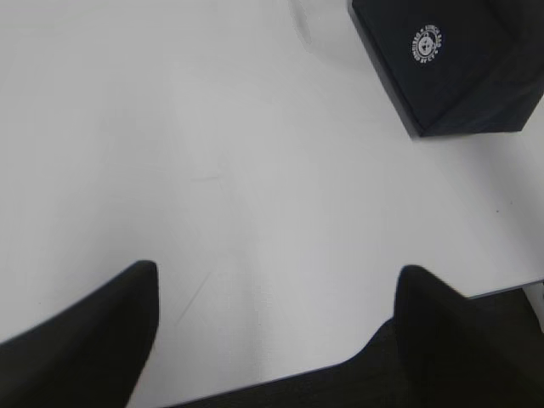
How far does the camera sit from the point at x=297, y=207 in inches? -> roughly 15 inches
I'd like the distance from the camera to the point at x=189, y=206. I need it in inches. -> roughly 15 inches
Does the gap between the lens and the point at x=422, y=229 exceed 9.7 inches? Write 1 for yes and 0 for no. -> 1
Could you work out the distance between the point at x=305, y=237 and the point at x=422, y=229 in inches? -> roughly 4 inches
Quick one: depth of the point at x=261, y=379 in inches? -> roughly 12 inches
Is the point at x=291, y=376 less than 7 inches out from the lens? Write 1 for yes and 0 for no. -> 0
